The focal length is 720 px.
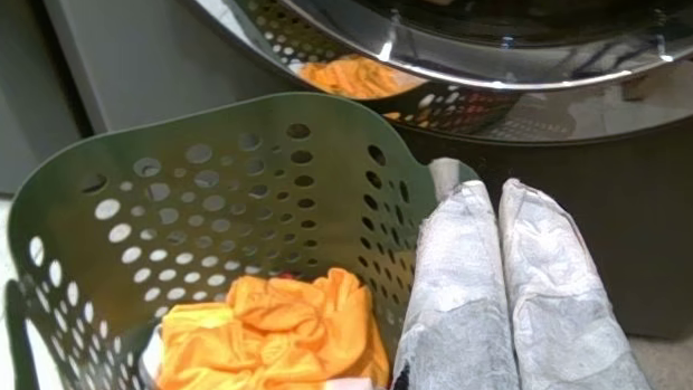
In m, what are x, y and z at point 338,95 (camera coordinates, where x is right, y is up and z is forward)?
(-0.006, 0.075, 0.559)

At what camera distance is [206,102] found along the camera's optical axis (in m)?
0.65

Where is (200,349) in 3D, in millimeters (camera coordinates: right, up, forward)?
(-128, -138, 652)

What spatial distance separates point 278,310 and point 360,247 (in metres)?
0.10

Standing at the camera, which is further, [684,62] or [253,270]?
[253,270]

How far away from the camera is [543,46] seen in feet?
1.60

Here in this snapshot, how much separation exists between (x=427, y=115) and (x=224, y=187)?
0.19m

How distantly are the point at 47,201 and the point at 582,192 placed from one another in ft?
1.36

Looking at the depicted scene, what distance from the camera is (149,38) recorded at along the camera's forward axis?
1.954 feet

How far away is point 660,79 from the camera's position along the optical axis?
1.526 feet

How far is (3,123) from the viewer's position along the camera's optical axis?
76.7 centimetres

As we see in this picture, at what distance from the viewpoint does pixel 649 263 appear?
0.66 m

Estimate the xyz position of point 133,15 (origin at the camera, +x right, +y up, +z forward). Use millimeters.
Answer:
(-161, 137, 581)

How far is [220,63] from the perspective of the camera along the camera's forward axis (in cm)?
59.8

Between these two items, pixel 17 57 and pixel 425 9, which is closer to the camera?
pixel 425 9

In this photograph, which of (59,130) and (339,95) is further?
(59,130)

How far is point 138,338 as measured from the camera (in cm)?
66.0

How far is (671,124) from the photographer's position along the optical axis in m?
0.50

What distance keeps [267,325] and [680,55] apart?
0.42 metres

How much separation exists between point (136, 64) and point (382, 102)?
0.22m

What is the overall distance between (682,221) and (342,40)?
0.33 meters
